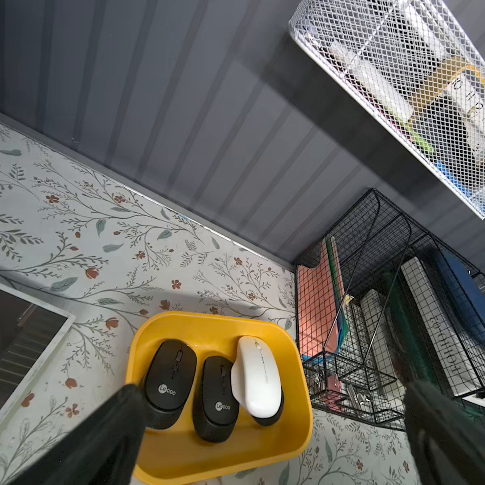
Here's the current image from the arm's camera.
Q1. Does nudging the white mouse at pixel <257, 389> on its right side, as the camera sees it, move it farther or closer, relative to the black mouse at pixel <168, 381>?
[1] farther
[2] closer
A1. 2

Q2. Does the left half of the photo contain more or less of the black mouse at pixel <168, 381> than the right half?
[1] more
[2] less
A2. 1

